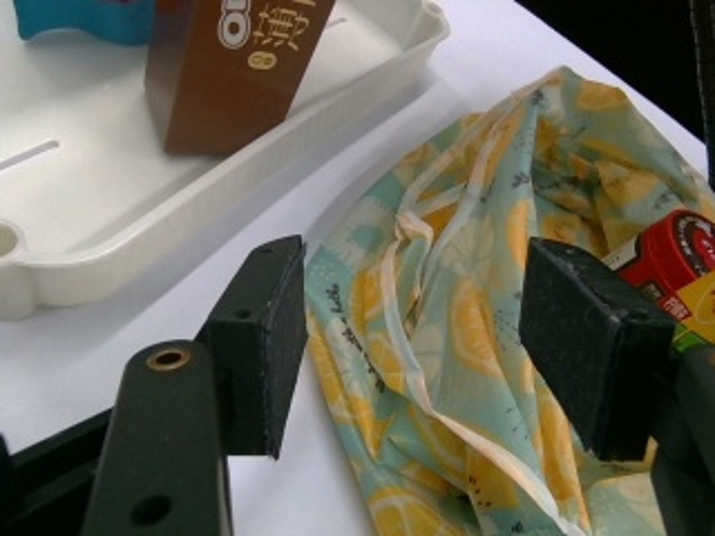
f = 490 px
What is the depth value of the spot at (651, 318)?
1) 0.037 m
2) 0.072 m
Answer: 2
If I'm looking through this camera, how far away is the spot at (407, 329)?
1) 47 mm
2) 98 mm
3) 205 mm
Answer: 3
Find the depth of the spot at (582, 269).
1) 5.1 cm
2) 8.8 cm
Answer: 2
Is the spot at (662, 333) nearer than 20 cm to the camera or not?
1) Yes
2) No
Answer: 1
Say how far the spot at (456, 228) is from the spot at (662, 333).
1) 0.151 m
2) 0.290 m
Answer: 1
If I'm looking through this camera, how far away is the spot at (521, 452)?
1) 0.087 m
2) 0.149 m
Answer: 2
